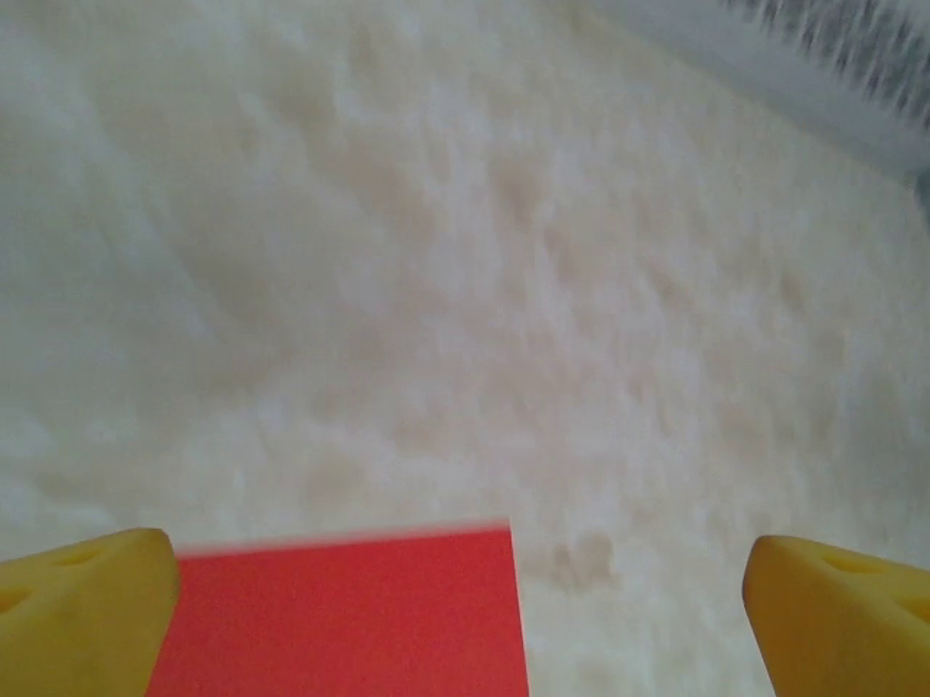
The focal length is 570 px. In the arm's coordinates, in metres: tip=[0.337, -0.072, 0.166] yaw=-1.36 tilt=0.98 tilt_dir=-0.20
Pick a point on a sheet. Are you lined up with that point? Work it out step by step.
Sheet: pixel (336, 619)
Spot straight below the gripper: (251, 582)
Gap right in the picture ≈ 0.034 m
Gap up in the picture ≈ -0.012 m
Picture right, in the arm's axes = (cos(yaw), sin(yaw)) = (cos(-1.36), sin(-1.36)) = (0.209, -0.978)
Picture up, in the arm's axes = (-sin(yaw), cos(yaw)) = (0.978, 0.209)
Move = gap right · picture right + gap up · picture up = 0.034 · (0.209, -0.978) + (-0.012) · (0.978, 0.209) = (-0.005, -0.036) m
Target = tip + move = (0.337, -0.072) + (-0.005, -0.036) = (0.332, -0.108) m
Distance to move = √((-0.005)² + (-0.036)²) = 0.036 m
Lined up (within 0.02 m)? 0.036 ≥ 0.02, so no
